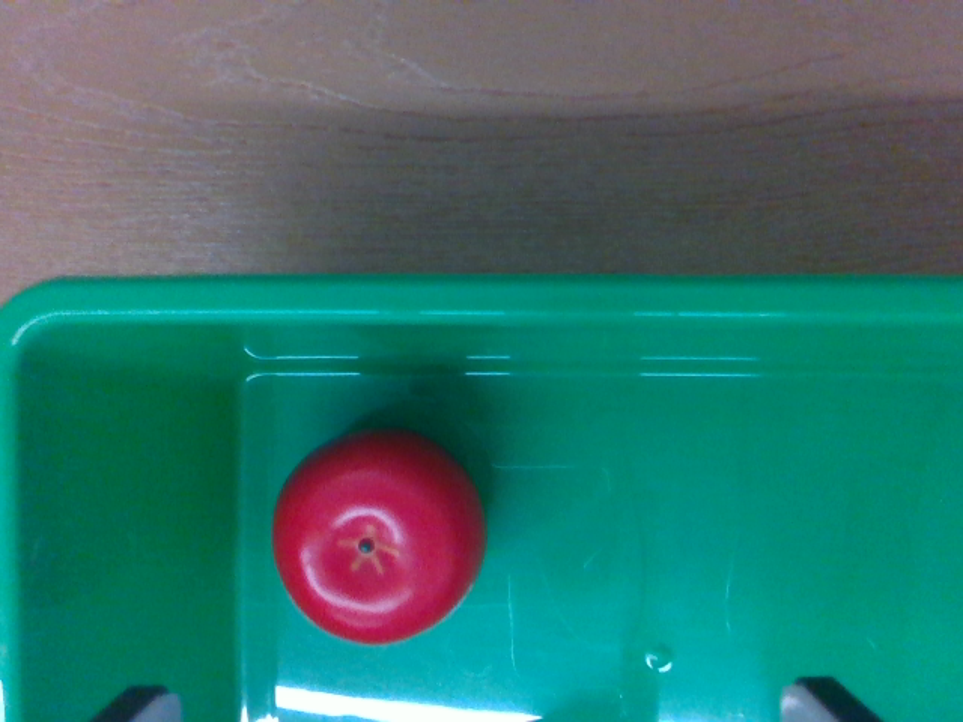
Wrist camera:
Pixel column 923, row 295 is 13.2 cm above the tabletop.
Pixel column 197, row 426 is 3.4 cm above the tabletop.
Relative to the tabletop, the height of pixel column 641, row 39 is 0.0 cm.
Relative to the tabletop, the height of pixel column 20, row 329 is 13.1 cm.
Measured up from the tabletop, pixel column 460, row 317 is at 12.8 cm.
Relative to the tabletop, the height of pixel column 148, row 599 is 6.9 cm.
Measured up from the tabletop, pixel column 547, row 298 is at 13.0 cm.
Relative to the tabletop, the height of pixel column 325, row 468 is 6.4 cm.
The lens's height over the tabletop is 37.1 cm.
